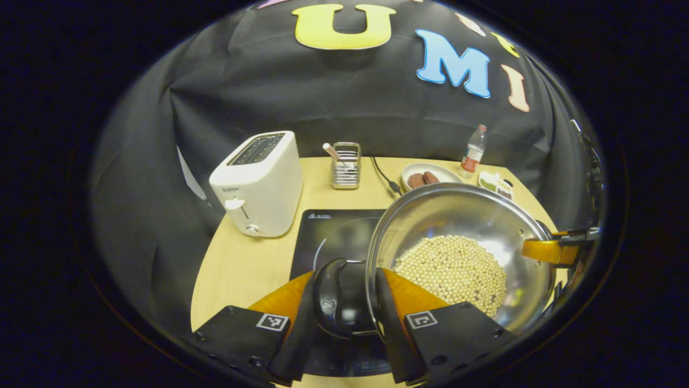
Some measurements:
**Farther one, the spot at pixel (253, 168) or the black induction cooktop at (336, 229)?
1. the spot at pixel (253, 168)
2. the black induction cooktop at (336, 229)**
2

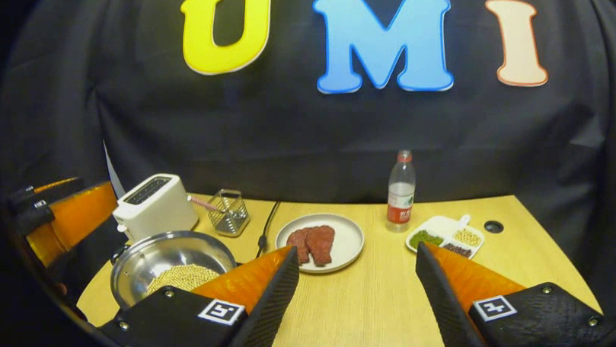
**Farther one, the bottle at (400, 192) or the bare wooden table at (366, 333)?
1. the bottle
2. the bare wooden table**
1

